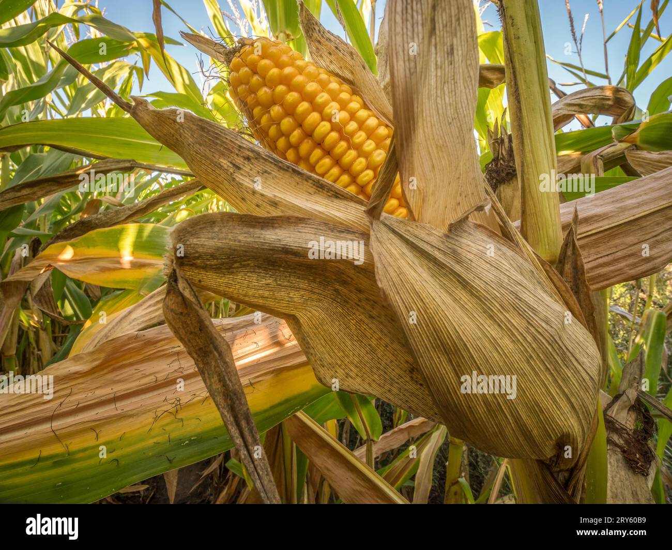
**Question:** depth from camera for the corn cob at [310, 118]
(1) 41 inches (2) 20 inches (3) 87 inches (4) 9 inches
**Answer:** 4

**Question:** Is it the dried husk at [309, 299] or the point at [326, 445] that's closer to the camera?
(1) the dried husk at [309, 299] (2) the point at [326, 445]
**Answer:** 1

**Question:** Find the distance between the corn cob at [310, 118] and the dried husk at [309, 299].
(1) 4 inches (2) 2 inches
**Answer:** 1

